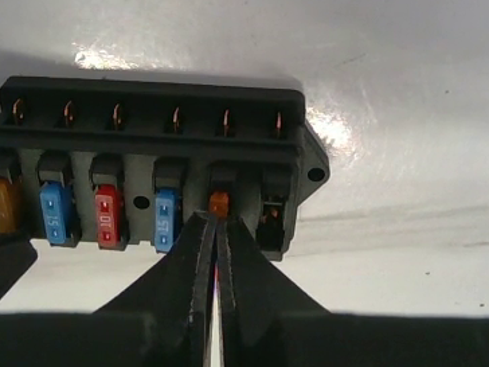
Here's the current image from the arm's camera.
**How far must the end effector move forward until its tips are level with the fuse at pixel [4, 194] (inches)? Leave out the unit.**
0.3

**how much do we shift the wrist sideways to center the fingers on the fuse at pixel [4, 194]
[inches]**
2.3 to the left

